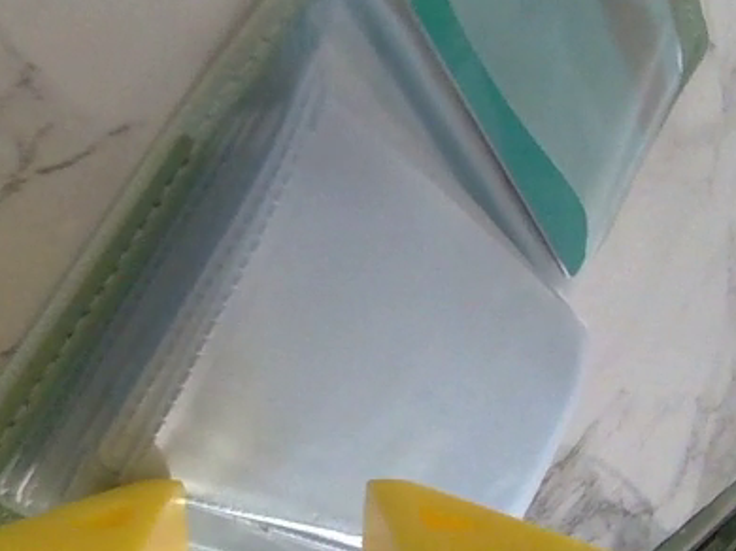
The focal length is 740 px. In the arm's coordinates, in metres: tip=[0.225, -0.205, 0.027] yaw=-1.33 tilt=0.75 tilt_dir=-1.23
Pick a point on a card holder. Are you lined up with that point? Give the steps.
Card holder: at (70, 348)
Spot straight below the gripper: (255, 504)
Gap right in the image ≈ -0.017 m
Gap up in the image ≈ 0.025 m
Image right, in the arm's axes = (cos(yaw), sin(yaw)) = (cos(-1.33), sin(-1.33)) = (0.238, -0.971)
Image up, in the arm's axes = (-sin(yaw), cos(yaw)) = (0.971, 0.238)
Move = gap right · image right + gap up · image up = -0.017 · (0.238, -0.971) + 0.025 · (0.971, 0.238) = (0.020, 0.022) m
New position = tip + move = (0.225, -0.205) + (0.020, 0.022) = (0.245, -0.183) m
Length of the move = √(0.020² + 0.022²) = 0.030 m
Lined up (within 0.02 m)? 0.030 ≥ 0.02, so no
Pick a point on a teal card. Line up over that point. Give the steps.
Teal card: at (514, 46)
Spot straight below the gripper: (255, 504)
Gap right in the image ≈ 0.054 m
Gap up in the image ≈ 0.054 m
Image right, in the arm's axes = (cos(yaw), sin(yaw)) = (cos(-1.33), sin(-1.33)) = (0.238, -0.971)
Image up, in the arm's axes = (-sin(yaw), cos(yaw)) = (0.971, 0.238)
Move = gap right · image right + gap up · image up = 0.054 · (0.238, -0.971) + 0.054 · (0.971, 0.238) = (0.065, -0.040) m
New position = tip + move = (0.225, -0.205) + (0.065, -0.040) = (0.290, -0.245) m
Length of the move = √(0.065² + (-0.040)²) = 0.076 m
Lined up before moving (within 0.02 m)? 0.076 ≥ 0.02, so no
